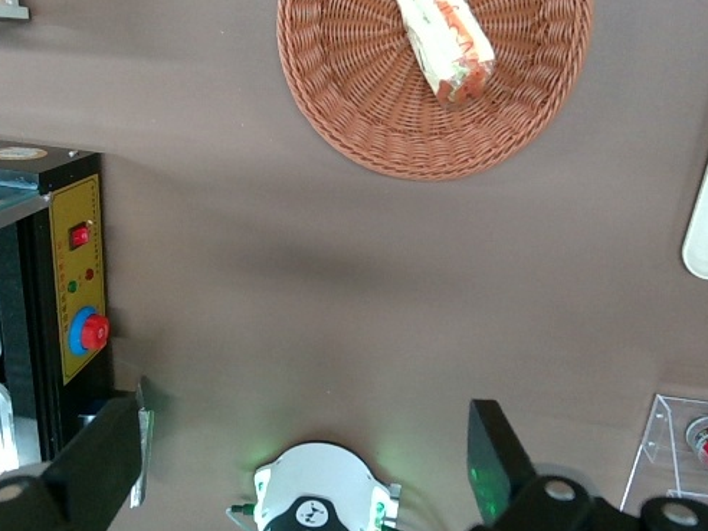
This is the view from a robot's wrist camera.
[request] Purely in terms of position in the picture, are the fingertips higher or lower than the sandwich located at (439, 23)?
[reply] Lower.
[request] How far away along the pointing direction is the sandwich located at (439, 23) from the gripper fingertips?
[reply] ~35.4 centimetres.
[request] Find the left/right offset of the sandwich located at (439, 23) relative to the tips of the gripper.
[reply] Right 9.1 centimetres.
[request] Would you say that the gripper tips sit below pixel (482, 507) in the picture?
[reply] No.
